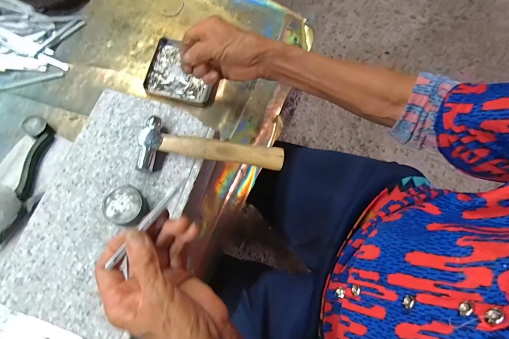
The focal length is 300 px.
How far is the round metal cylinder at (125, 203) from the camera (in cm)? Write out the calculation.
Edges: (109, 222), (140, 191)
Actual span ~ 4.3 cm
Span in the image = sqrt((140 - 109)**2 + (222 - 191)**2) = 44 px
Depth = focal length * actual span / span in the image = 300 * 4.3 / 44 = 29.3 cm
